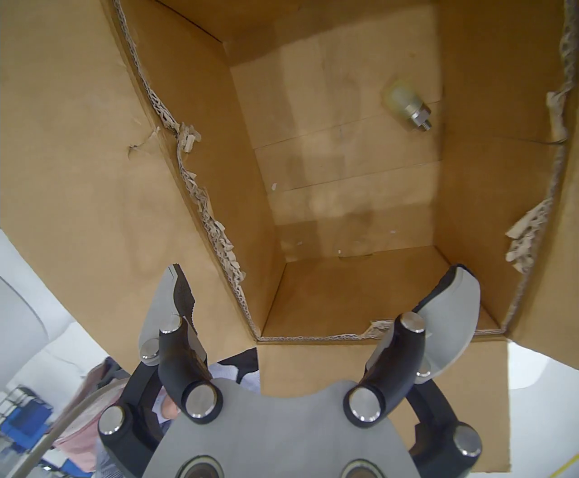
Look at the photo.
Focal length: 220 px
**How much distance separates the camera from the box walls near (136, 135)? Give it in cm.**
13.0 centimeters

**Length of the straight line joining the surface at (400, 386) and the box walls near (136, 135)? Give it in cm.**
18.0 centimeters

**which is deeper the surface at (320, 205) or the surface at (98, 313)**
the surface at (320, 205)

**What is the distance between the camera and the surface at (405, 118)? Give it in cm.**
22.9 centimeters

**Please compute the straight-line distance between the surface at (405, 118) and the surface at (320, 205). Give it in cm.**
14.3 centimeters

**Need to know how much deeper the surface at (470, 375) is than the surface at (117, 95). Give it in cm.**
5.6 centimeters

